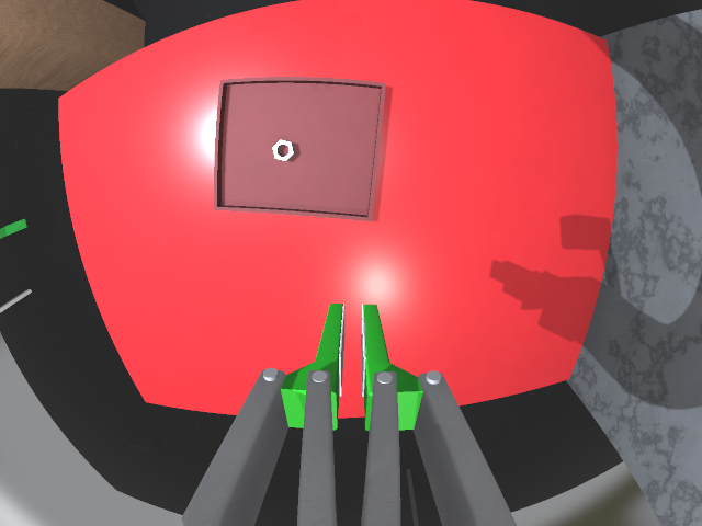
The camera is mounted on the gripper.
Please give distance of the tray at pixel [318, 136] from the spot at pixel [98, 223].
44 cm.
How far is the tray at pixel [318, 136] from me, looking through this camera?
36 cm.
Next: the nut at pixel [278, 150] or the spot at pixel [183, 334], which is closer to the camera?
The nut at pixel [278, 150].
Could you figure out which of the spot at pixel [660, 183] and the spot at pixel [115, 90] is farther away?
The spot at pixel [115, 90].
